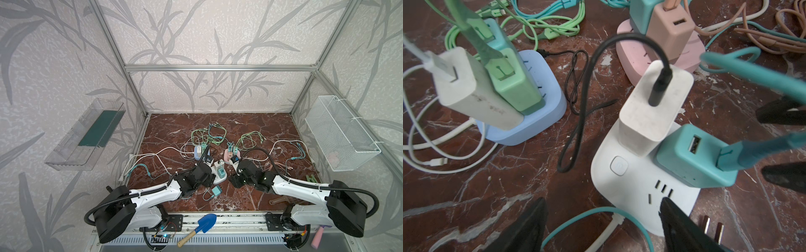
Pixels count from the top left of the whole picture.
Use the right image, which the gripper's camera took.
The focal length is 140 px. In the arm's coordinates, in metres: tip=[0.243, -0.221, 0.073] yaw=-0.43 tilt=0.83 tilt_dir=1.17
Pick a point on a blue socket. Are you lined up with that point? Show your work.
Blue socket: at (545, 109)
Going straight down, the gripper lands at: (603, 200)
Error right in the image ≈ -0.065 m
Error up in the image ≈ 0.087 m
Image right, in the arm's axes = (cos(yaw), sin(yaw)) = (cos(-0.43), sin(-0.43)) = (0.909, -0.417)
Image up, in the arm's axes = (-sin(yaw), cos(yaw)) = (0.417, 0.909)
Move = error right * image right + error up * image up = -0.065 * (0.909, -0.417) + 0.087 * (0.417, 0.909) = (-0.023, 0.106) m
New position = tip + move = (0.243, -0.221) + (-0.023, 0.106) = (0.220, -0.115) m
Length of the move = sqrt((-0.023)^2 + 0.106^2) = 0.108 m
Lined up (within 0.02 m)? 0.108 >= 0.02, so no
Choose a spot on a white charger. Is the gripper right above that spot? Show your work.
White charger: at (654, 109)
Going straight down, the gripper lands at: (603, 200)
Error right in the image ≈ 0.034 m
Error up in the image ≈ 0.055 m
Image right, in the arm's axes = (cos(yaw), sin(yaw)) = (cos(-0.43), sin(-0.43)) = (0.909, -0.417)
Image up, in the arm's axes = (-sin(yaw), cos(yaw)) = (0.417, 0.909)
Move = error right * image right + error up * image up = 0.034 * (0.909, -0.417) + 0.055 * (0.417, 0.909) = (0.054, 0.036) m
New position = tip + move = (0.243, -0.221) + (0.054, 0.036) = (0.297, -0.185) m
Length of the move = sqrt(0.054^2 + 0.036^2) = 0.065 m
Lined up (within 0.02 m)? 0.065 >= 0.02, so no
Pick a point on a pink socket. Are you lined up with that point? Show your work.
Pink socket: at (627, 57)
Going straight down, the gripper lands at: (603, 200)
Error right in the image ≈ 0.032 m
Error up in the image ≈ 0.152 m
Image right, in the arm's axes = (cos(yaw), sin(yaw)) = (cos(-0.43), sin(-0.43)) = (0.909, -0.417)
Image up, in the arm's axes = (-sin(yaw), cos(yaw)) = (0.417, 0.909)
Move = error right * image right + error up * image up = 0.032 * (0.909, -0.417) + 0.152 * (0.417, 0.909) = (0.092, 0.125) m
New position = tip + move = (0.243, -0.221) + (0.092, 0.125) = (0.335, -0.096) m
Length of the move = sqrt(0.092^2 + 0.125^2) = 0.155 m
Lined up (within 0.02 m)? 0.155 >= 0.02, so no
